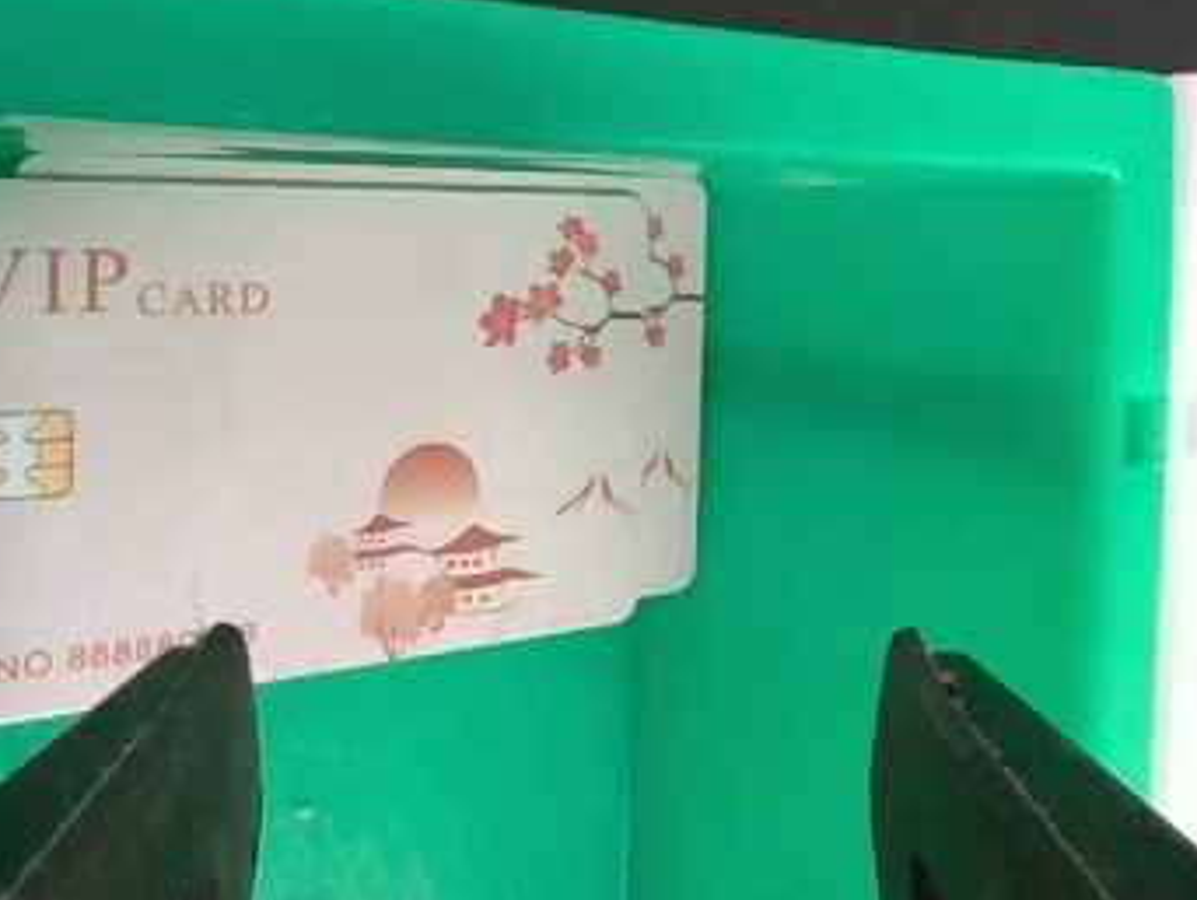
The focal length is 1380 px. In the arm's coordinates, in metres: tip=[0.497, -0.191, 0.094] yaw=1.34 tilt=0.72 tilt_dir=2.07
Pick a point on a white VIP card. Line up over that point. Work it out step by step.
White VIP card: pixel (330, 428)
Where the gripper would land: (253, 551)
Error right in the picture ≈ 0.009 m
Error up in the picture ≈ 0.012 m
Picture right, in the arm's axes = (cos(yaw), sin(yaw)) = (cos(1.34), sin(1.34)) = (0.229, 0.973)
Picture up, in the arm's axes = (-sin(yaw), cos(yaw)) = (-0.973, 0.229)
Move = error right × picture right + error up × picture up = 0.009 × (0.229, 0.973) + 0.012 × (-0.973, 0.229) = (-0.010, 0.012) m
New position = tip + move = (0.497, -0.191) + (-0.010, 0.012) = (0.487, -0.179) m
Distance to move = √((-0.010)² + 0.012²) = 0.016 m
Lined up before moving (within 0.02 m)? 0.016 < 0.02, so yes
